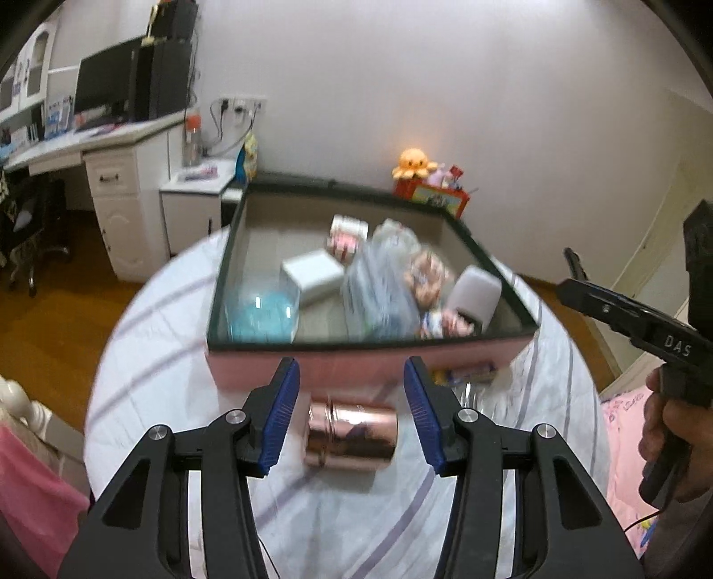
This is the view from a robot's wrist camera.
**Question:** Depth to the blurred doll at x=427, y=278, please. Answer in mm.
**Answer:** 267

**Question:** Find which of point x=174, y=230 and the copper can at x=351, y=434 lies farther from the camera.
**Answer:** point x=174, y=230

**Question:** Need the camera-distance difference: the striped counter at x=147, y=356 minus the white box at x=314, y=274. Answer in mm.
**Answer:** -77

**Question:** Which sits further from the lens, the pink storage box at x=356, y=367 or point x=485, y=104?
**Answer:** point x=485, y=104

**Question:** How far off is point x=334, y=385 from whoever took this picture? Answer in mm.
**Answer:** 192

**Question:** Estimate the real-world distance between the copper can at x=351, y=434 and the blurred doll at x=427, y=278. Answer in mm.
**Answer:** 179

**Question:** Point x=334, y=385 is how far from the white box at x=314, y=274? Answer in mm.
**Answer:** 101

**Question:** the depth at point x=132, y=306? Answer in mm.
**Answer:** 199

